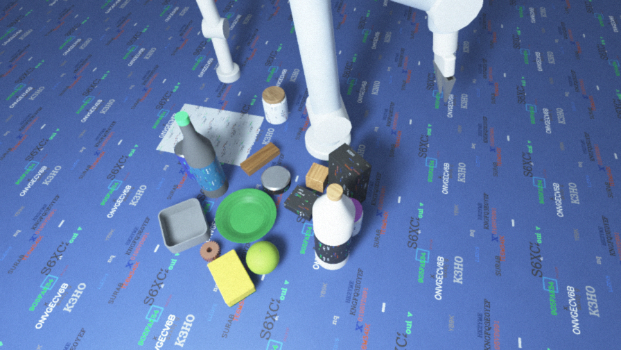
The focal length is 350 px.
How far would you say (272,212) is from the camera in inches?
37.96

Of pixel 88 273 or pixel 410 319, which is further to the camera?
pixel 88 273

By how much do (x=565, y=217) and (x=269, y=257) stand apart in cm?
79.6

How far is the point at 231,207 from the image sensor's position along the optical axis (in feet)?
3.24

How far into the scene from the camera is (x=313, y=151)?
1.06 metres

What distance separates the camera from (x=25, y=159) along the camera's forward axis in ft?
3.69

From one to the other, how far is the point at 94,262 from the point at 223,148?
0.47 metres

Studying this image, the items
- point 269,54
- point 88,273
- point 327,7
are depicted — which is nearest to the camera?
point 327,7

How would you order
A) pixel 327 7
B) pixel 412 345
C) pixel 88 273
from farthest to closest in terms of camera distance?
pixel 88 273 → pixel 412 345 → pixel 327 7

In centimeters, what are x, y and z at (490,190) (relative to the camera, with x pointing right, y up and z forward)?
(51.1, -4.4, 99.8)

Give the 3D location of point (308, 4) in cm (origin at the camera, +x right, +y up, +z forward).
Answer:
(-0.5, 33.2, 68.5)

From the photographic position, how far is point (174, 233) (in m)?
0.95

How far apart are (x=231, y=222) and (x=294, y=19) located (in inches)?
21.33

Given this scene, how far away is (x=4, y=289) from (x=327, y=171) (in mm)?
881

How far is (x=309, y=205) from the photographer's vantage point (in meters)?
0.96

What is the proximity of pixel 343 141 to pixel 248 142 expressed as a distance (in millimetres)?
305

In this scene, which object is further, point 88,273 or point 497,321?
point 88,273

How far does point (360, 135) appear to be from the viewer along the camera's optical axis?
113.0 cm

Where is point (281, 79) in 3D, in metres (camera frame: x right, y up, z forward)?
(-0.106, 0.351, 1.291)

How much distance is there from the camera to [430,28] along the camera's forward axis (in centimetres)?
84.5

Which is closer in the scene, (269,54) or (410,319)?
(410,319)

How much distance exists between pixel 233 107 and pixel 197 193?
1.157 feet

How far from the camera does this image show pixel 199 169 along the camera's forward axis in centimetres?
89.7
